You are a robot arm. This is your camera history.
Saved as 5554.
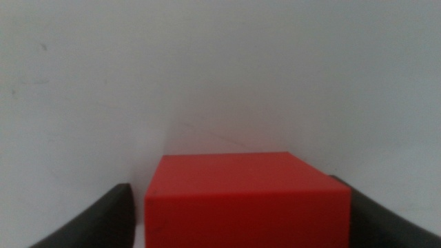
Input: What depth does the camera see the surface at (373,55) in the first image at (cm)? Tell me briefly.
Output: I'd say 12.8 centimeters.
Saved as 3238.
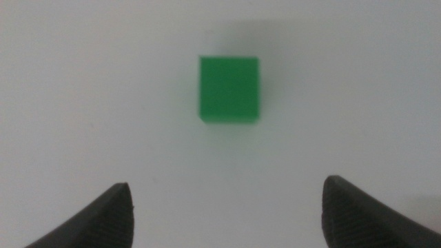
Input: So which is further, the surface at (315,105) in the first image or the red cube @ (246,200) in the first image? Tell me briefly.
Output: The farther one is the surface at (315,105) in the first image.
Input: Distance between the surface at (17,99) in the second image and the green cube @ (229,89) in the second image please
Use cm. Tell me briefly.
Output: My estimate is 22.1 centimeters.
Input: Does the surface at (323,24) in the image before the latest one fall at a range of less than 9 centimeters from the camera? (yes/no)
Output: No
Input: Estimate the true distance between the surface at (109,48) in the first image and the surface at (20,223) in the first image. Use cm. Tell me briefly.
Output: That's roughly 7.6 centimeters.
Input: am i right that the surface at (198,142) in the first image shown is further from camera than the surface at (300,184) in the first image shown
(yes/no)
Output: Yes
